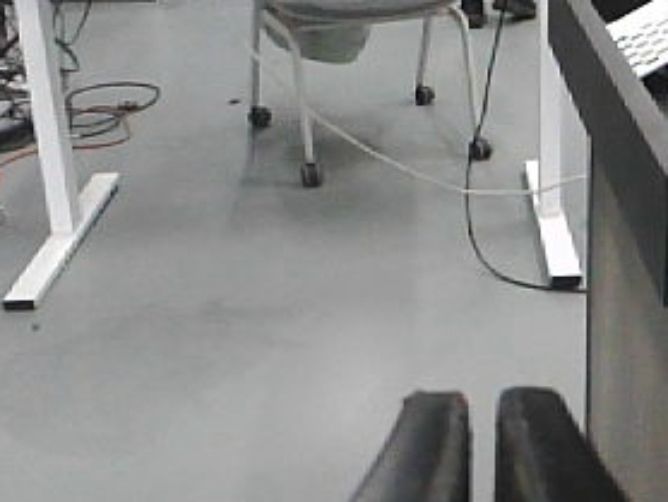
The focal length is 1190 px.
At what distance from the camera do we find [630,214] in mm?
979

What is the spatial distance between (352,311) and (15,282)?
722mm

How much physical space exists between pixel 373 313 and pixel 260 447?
48.1 cm

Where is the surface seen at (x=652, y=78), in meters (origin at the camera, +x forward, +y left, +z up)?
(1.276, -0.350, 0.191)

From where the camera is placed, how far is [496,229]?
2.648 metres

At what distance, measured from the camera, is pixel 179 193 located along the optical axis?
297.0cm

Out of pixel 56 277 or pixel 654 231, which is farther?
pixel 56 277

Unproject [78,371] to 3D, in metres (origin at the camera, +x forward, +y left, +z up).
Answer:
(2.188, 0.448, -0.210)

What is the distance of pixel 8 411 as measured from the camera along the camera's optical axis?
2075 mm

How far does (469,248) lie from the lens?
256.4 centimetres

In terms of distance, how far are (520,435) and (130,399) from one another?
2.020 meters

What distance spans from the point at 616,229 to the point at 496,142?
6.074 feet

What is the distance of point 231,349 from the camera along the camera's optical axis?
222.2 cm

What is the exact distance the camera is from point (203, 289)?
2465mm

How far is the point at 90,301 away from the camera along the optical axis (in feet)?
8.008

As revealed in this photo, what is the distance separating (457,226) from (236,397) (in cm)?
81.3

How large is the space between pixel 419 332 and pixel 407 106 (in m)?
1.386

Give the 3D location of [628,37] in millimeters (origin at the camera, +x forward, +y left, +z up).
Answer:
(1318, -333, 244)

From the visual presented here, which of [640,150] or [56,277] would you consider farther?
[56,277]

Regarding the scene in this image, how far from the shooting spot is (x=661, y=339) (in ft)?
3.693
